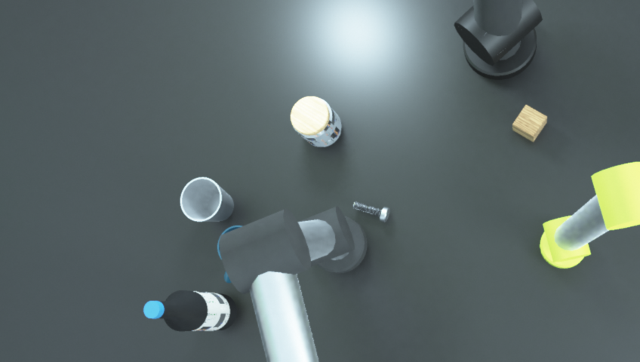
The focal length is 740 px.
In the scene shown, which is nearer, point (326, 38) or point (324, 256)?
point (324, 256)

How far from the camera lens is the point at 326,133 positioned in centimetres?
148.4

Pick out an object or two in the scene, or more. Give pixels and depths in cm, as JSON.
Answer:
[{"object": "bottle", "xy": [194, 311], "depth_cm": 135.7}, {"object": "block", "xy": [529, 123], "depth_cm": 140.9}, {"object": "jar", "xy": [315, 121], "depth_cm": 146.0}, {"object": "cup", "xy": [206, 200], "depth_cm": 159.6}]

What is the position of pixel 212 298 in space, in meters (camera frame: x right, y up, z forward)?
(-0.211, -0.231, 1.449)

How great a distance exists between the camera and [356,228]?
147.3 centimetres

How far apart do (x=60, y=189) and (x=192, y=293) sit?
0.531 meters

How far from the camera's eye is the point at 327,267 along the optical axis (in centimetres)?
147.4

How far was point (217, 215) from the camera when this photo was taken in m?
1.509

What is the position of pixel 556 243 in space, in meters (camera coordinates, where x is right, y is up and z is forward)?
(0.400, -0.105, 1.246)

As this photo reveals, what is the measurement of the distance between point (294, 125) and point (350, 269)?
31.0 cm

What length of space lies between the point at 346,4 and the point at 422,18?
173 millimetres

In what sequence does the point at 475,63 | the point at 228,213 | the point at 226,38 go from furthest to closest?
the point at 226,38 > the point at 228,213 > the point at 475,63

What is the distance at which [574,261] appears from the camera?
1.353 m

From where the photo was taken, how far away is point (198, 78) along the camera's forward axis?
5.479 feet

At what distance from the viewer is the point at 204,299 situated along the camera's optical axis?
140.9 cm

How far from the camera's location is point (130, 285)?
1.620m

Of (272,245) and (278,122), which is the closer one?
(272,245)

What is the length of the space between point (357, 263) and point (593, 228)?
55.5 centimetres
